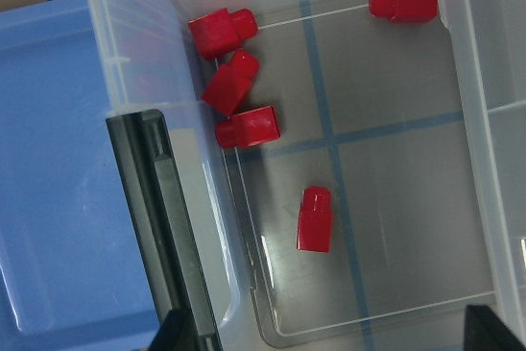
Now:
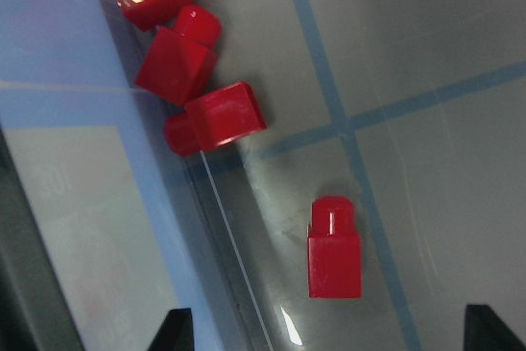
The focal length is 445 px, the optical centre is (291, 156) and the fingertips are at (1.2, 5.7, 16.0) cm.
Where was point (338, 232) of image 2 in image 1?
[318, 209]
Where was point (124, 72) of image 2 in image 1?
[193, 89]
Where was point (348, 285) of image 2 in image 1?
[320, 244]
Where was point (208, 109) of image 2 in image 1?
[246, 121]
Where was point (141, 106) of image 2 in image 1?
[202, 113]
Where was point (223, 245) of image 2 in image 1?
[241, 210]
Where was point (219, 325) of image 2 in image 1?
[236, 261]
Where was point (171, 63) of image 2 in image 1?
[226, 89]
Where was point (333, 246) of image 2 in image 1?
[314, 218]
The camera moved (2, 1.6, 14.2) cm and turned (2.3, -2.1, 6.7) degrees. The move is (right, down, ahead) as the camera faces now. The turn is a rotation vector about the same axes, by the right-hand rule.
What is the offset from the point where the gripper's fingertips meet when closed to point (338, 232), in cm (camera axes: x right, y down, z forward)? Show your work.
Same point in image 1: (318, 209)
Lens distortion: small
Corrected for the turn = (318, 209) rotated by (-2.3, 2.1, -6.7) degrees = (342, 223)
Shift in y = 223 - 232 = -9 px, too small to triangulate
Depth by eye ≈ 26.1 cm
Right of the camera = (x - centre x) × depth / focal length = (338 - 291) × 26.1 / 445 = 2.8 cm
Down from the camera = (y - centre y) × depth / focal length = (232 - 156) × 26.1 / 445 = 4.5 cm
Offset = (right, down, depth) - fingertips = (2.8, 4.5, 26.1) - (1.2, 5.7, 16.0) = (1.6, -1.2, 10.1) cm
Between the fingers? no
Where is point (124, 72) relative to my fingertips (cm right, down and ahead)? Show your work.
Same point in image 1: (193, 89)
Lens distortion: small
Corrected for the turn = (193, 89) rotated by (-2.3, 2.1, -6.7) degrees = (204, 118)
Shift in x = 204 - 124 = 80 px
Pixels from centre = 204 - 291 = -87 px
Depth = (focal length × move right - pixels from centre × move ahead) / shift = (445 × 2 - (-87) × 14.2) / 80 = (890 - (-1235.4)) / 80 = 2125.4 / 80 = 26.6 cm
Right of the camera = (x - centre x) × depth / focal length = (124 - 291) × 26.6 / 445 = -10.0 cm
Down from the camera = (y - centre y) × depth / focal length = (72 - 156) × 26.6 / 445 = -5.0 cm
Offset = (right, down, depth) - fingertips = (-10.0, -5.0, 26.6) - (1.2, 5.7, 16.0) = (-11.2, -10.7, 10.6) cm
Between the fingers? no
